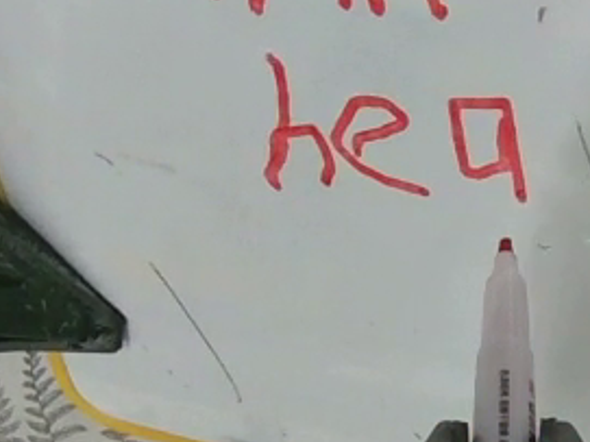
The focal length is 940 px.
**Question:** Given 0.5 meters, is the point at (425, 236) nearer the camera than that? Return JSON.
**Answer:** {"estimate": true}

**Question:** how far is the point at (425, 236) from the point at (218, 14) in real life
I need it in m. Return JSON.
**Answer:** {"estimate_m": 0.076}

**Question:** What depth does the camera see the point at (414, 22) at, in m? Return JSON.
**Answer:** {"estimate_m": 0.226}

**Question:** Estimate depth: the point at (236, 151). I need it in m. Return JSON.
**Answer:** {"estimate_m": 0.267}

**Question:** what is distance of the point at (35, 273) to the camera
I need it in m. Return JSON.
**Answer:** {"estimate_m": 0.306}

